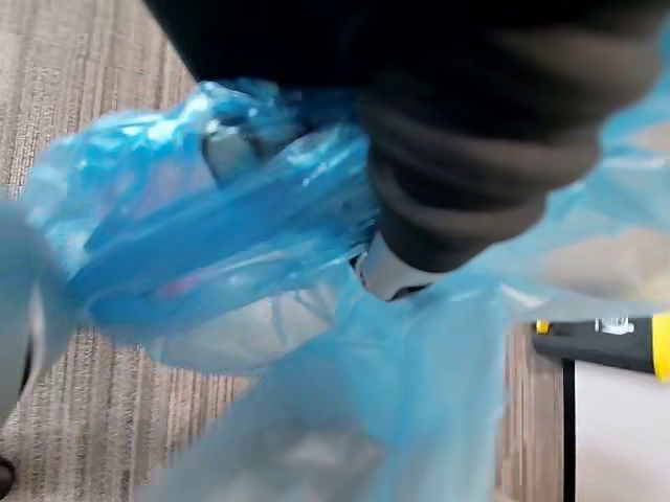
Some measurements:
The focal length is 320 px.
Prompt: the camera and the point at [520, 448] less than 2000mm apart?
Response: yes

Prompt: the camera and the point at [120, 451] less than 210mm apart?
Response: no

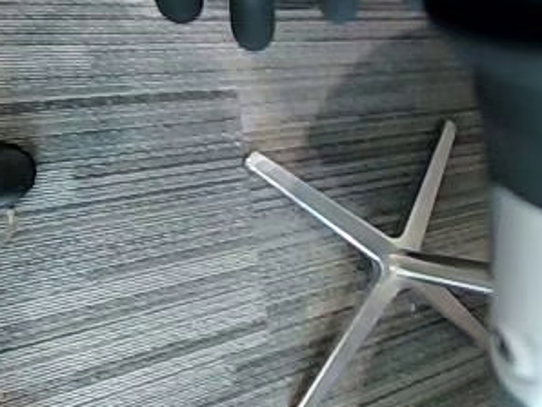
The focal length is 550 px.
Prompt: the camera and the point at [199, 235] less than 400mm apart?
Response: no

Prompt: the camera and the point at [128, 393] less than 400mm apart?
Response: no

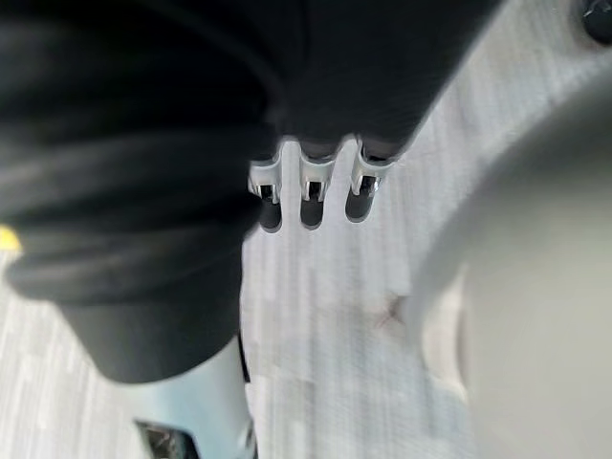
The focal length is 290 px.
Prompt: the camera and the point at [291, 435] less than 300mm apart?
Response: no

Prompt: the camera and the point at [124, 281] less than 91mm apart?
Response: yes

